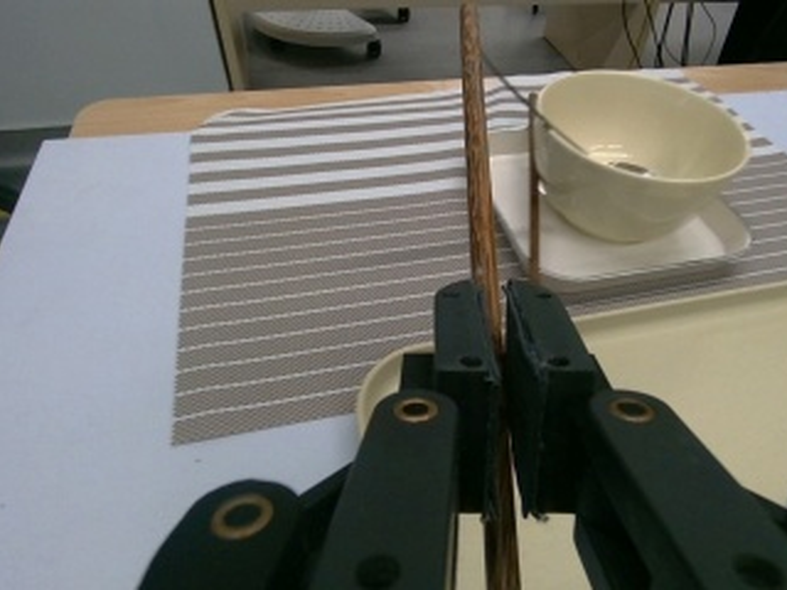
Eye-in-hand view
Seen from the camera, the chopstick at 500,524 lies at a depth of 8.7 centimetres.
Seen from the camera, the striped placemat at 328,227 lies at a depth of 32.3 centimetres.
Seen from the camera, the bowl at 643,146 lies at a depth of 35.4 centimetres.
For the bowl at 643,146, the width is 11.4 centimetres.
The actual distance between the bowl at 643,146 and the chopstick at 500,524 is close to 32.5 centimetres.
